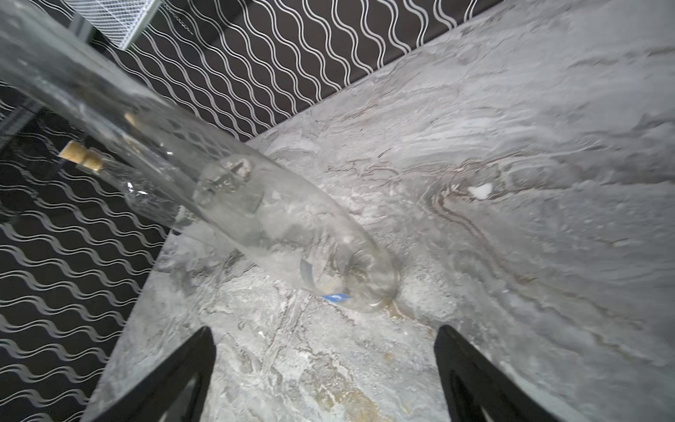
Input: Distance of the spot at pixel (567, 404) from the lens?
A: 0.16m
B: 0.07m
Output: A
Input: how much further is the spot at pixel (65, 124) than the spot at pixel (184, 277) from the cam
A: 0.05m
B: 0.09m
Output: B
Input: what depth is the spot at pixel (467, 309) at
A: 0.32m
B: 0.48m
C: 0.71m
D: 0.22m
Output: D
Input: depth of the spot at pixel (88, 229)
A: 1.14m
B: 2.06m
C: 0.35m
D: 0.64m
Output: D
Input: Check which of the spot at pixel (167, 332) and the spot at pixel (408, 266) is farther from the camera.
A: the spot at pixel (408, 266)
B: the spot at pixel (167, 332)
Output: B
